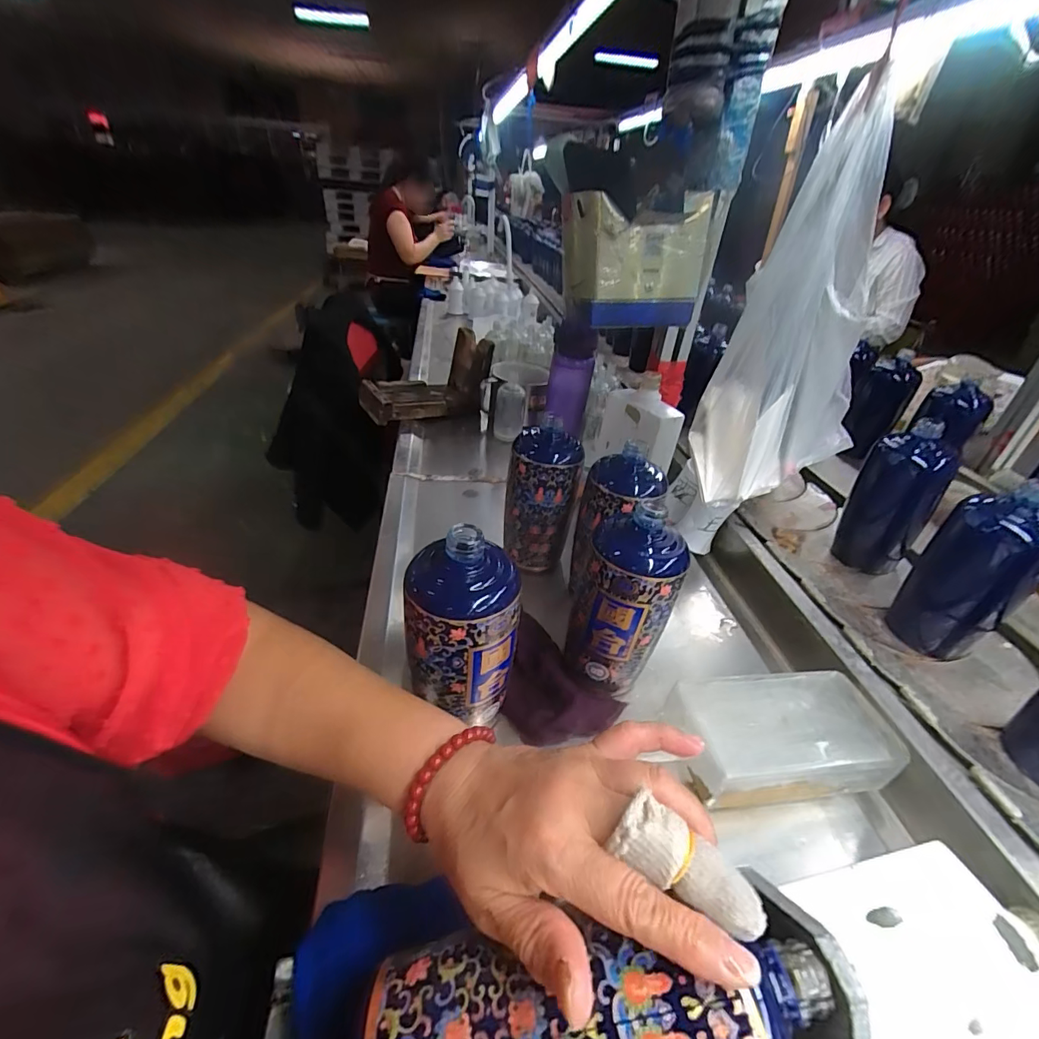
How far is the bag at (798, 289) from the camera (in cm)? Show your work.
Endpoints: (892, 65), (712, 504)
True size ≈ 44.0 cm
Size in pixels = √((892 - 712)² + (504 - 65)²) = 474 px
Focal length ≈ 470 px
Depth = focal length · true size / size in pixels = 470 · 44.0 / 474 = 43.6 cm
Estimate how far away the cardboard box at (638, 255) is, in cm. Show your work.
Endpoints: (563, 253), (705, 253)
True size ≈ 17.4 cm
Size in pixels = 705 - 563 = 142 px
Depth = focal length · true size / size in pixels = 470 · 17.4 / 142 = 57.6 cm
